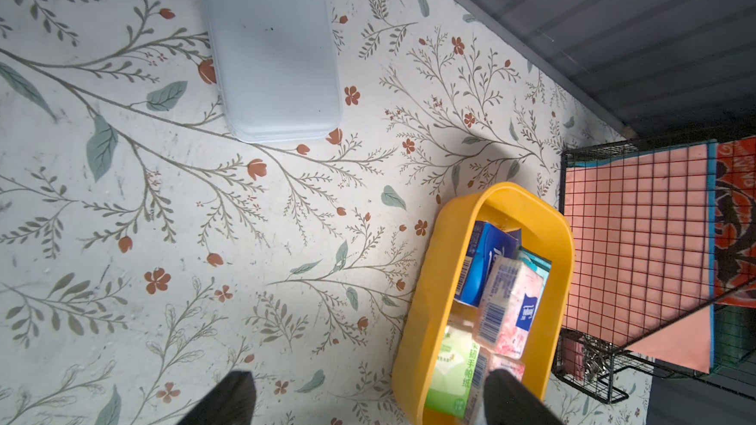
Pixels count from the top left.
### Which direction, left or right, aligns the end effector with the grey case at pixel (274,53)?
left

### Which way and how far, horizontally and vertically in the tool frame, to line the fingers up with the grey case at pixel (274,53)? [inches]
2.6 left, 3.7 up

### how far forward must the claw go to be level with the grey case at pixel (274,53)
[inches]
6.9

